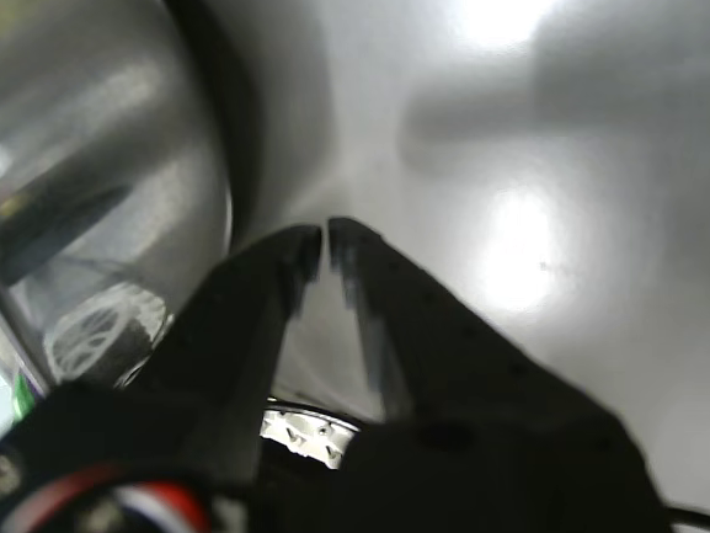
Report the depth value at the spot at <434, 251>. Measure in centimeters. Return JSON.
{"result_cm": 15.8}
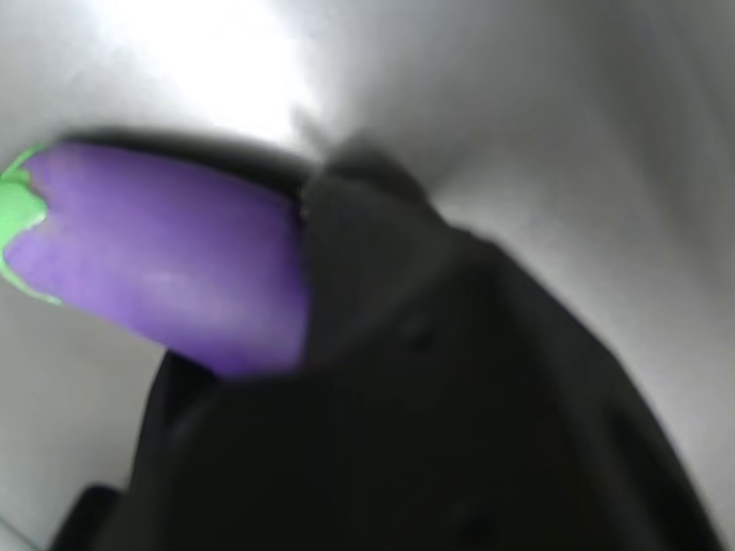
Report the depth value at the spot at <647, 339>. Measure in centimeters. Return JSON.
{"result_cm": 13.9}
